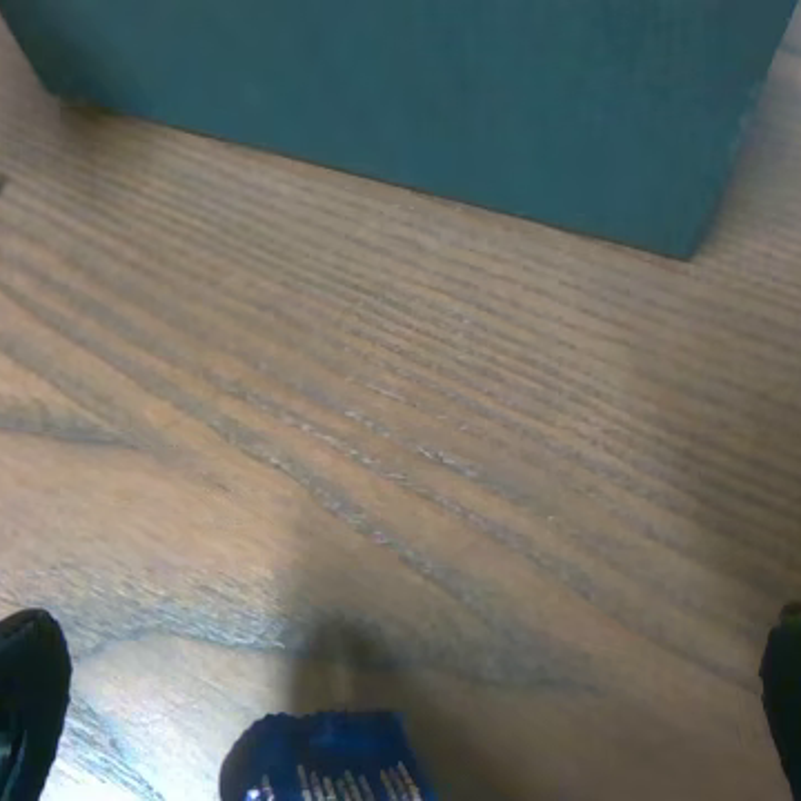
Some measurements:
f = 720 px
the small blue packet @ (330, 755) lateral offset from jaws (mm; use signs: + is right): -13
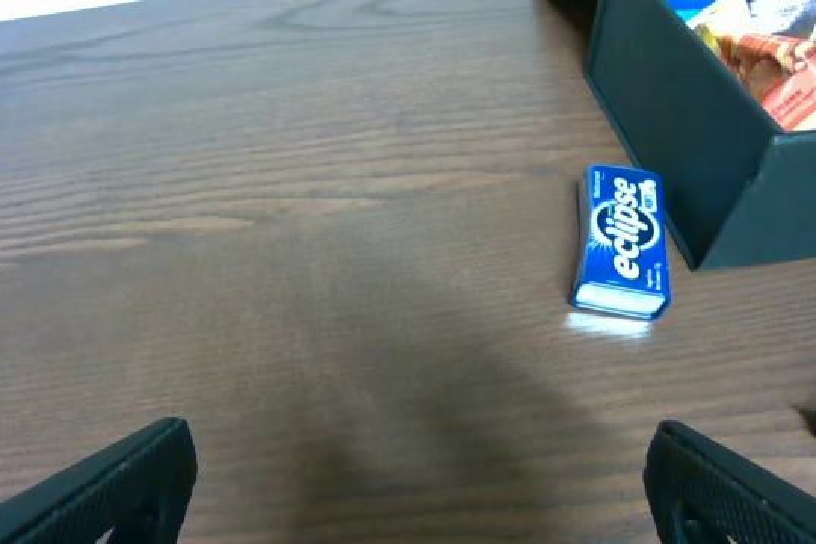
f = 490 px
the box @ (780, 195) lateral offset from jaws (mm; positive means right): +148
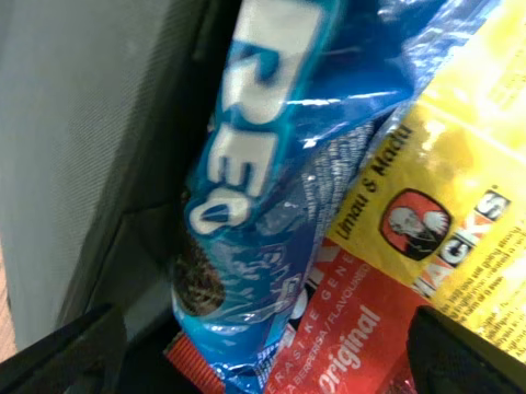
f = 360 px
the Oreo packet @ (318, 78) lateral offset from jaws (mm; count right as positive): +11
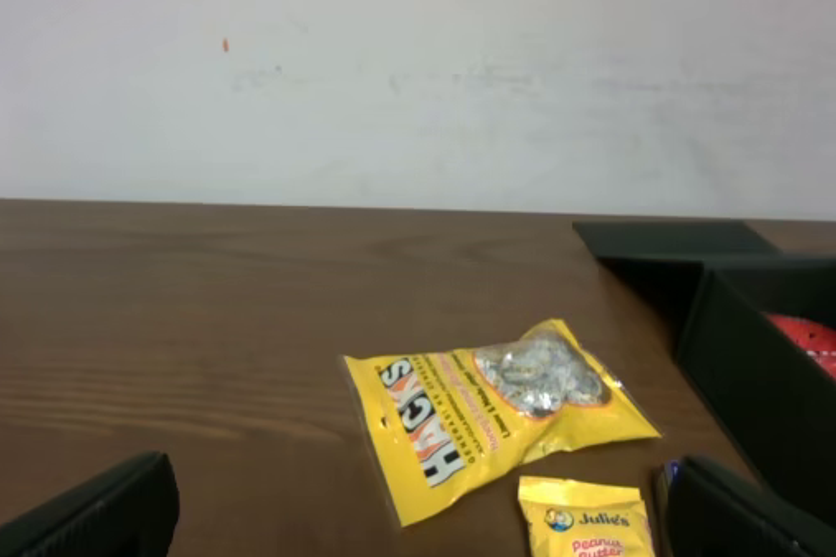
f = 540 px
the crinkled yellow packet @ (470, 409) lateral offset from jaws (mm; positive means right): +30
